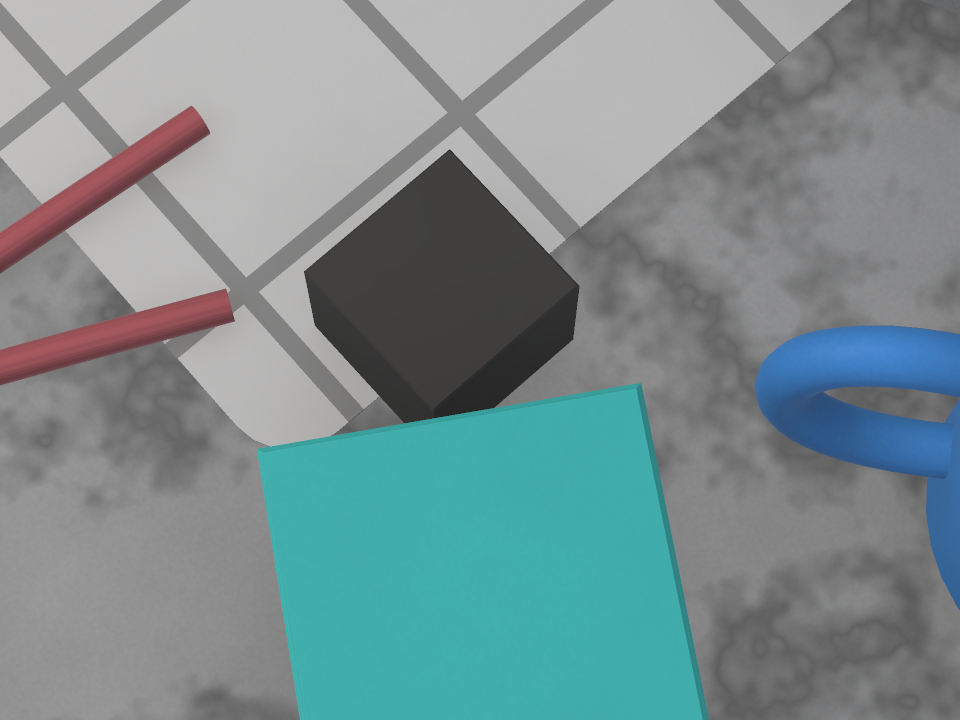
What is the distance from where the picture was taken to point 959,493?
46.8cm

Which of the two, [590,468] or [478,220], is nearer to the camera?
[590,468]

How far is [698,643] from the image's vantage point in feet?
1.62

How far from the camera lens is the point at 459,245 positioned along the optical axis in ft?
1.57

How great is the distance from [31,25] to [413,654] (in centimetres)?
16.6

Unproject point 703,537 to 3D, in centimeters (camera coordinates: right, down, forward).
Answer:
(4.1, 3.3, 50.0)

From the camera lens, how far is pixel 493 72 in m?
0.52

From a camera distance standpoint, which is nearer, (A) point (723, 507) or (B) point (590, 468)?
(B) point (590, 468)

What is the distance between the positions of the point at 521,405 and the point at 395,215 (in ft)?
0.18

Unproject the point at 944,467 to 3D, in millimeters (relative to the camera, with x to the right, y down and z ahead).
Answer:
(81, 19, 477)

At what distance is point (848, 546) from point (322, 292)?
10.8 cm

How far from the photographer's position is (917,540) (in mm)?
500

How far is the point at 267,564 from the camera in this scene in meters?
0.50

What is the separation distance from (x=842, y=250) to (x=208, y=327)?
0.394ft

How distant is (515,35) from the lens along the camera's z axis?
526mm

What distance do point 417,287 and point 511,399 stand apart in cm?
4.0

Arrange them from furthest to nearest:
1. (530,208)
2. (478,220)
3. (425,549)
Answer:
1. (530,208)
2. (478,220)
3. (425,549)

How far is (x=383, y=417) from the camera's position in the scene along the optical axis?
0.51m

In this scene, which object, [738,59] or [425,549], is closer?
[425,549]

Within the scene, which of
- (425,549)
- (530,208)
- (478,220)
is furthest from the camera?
(530,208)

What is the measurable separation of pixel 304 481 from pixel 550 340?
0.07m

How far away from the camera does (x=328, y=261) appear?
1.567ft

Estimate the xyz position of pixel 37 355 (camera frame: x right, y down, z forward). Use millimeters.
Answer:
(-82, -1, 502)
